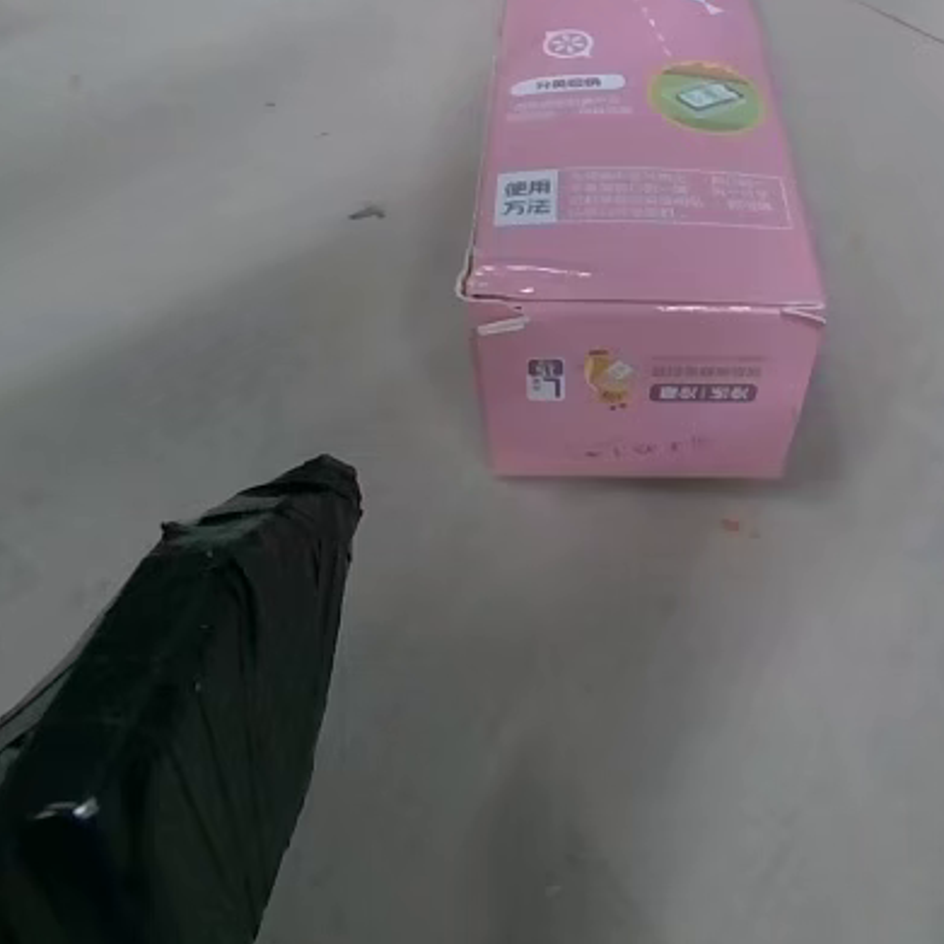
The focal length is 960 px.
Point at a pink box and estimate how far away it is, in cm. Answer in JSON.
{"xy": [641, 283], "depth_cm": 14.2}
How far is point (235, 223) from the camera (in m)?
0.212
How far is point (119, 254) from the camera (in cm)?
20.2
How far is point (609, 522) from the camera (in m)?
0.164
